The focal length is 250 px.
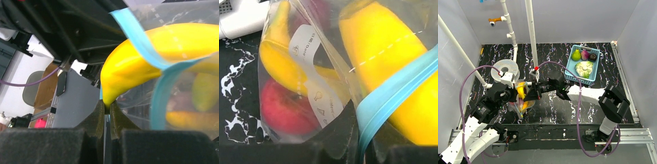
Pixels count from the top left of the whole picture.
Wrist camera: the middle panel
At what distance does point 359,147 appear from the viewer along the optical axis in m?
0.080

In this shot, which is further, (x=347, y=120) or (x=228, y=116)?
(x=228, y=116)

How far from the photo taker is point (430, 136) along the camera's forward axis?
10.3 cm

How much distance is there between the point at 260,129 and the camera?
0.340m

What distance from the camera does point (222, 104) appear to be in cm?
34.5

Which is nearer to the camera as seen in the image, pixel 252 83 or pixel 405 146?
pixel 405 146

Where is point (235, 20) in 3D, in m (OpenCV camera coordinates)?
(-0.114, -0.077, 0.325)

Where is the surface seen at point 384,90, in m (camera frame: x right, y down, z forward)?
(0.024, 0.004, 0.105)

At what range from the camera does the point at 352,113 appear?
11.2cm

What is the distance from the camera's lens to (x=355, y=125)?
99mm

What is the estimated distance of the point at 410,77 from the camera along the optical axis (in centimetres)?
10.6

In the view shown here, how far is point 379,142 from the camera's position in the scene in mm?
78

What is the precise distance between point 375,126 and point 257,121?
0.895ft

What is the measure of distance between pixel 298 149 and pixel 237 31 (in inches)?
12.74

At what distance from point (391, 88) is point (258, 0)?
0.995 ft

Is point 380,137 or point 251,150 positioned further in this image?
point 380,137

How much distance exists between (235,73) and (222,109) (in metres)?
0.049
